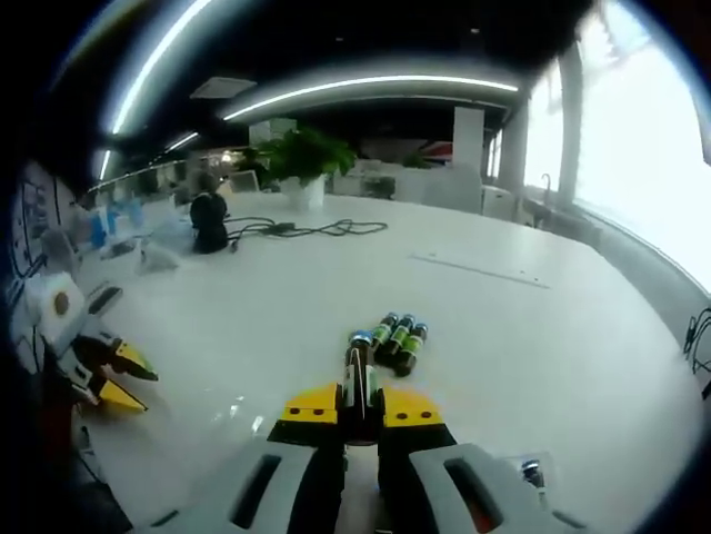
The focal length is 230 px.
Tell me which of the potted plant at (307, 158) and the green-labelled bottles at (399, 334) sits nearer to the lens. Looks like the green-labelled bottles.
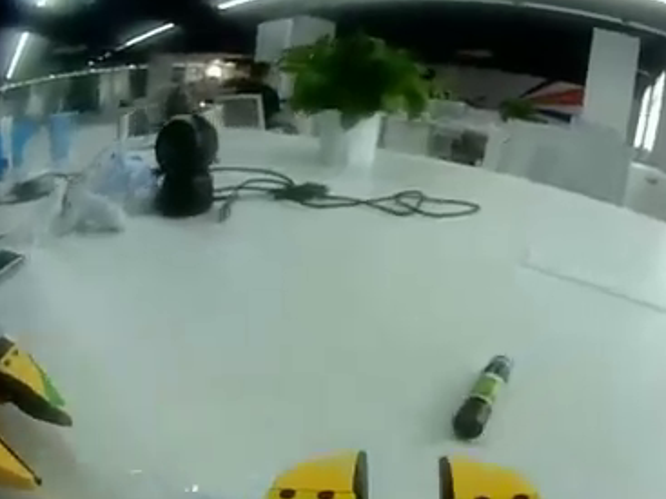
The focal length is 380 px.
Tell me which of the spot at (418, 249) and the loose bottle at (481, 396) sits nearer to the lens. Looks like the loose bottle at (481, 396).
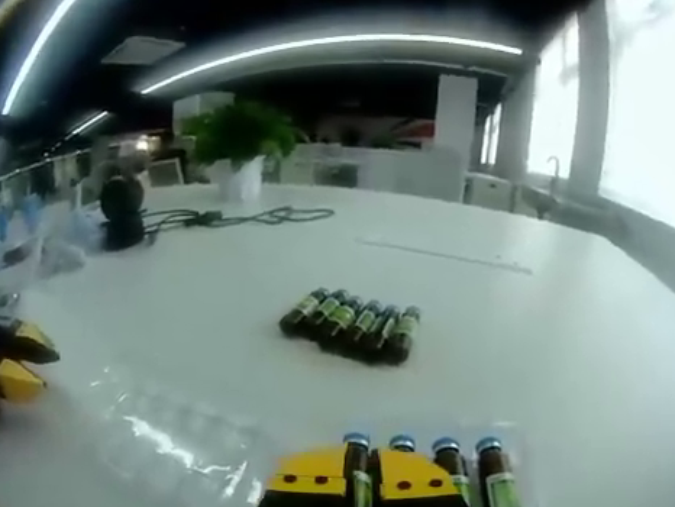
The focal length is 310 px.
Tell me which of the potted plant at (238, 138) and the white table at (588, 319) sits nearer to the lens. Looks like the white table.
